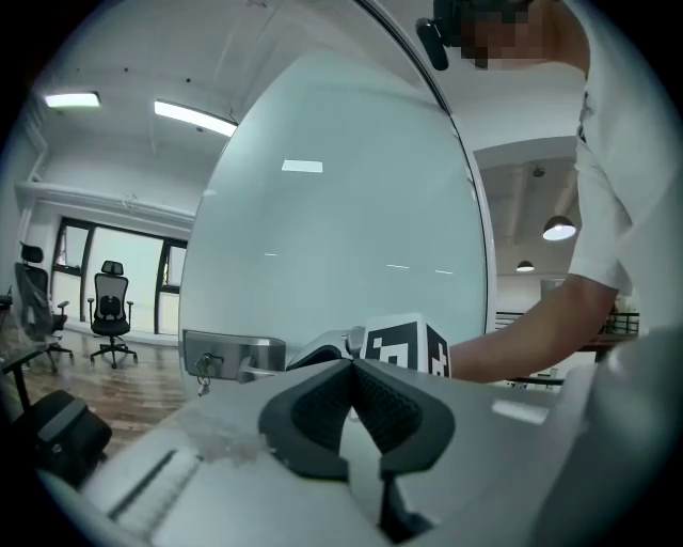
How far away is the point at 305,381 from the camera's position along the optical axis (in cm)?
6.9

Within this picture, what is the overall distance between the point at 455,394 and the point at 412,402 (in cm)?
2.0

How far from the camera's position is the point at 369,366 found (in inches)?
3.46

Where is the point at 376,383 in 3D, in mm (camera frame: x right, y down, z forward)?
(17, 58, 76)

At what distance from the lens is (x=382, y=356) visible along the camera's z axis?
0.121m

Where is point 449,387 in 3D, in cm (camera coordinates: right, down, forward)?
(5.0, 5.4, 5.9)

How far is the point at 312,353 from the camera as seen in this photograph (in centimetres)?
21.0

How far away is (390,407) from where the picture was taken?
64 mm

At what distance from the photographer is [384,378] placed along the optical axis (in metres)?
0.074

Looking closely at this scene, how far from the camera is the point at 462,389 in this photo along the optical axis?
2.18 inches

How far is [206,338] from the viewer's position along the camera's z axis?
202 millimetres

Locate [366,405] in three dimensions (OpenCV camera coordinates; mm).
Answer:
(13, 78, 80)

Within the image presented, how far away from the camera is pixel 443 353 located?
0.115 metres
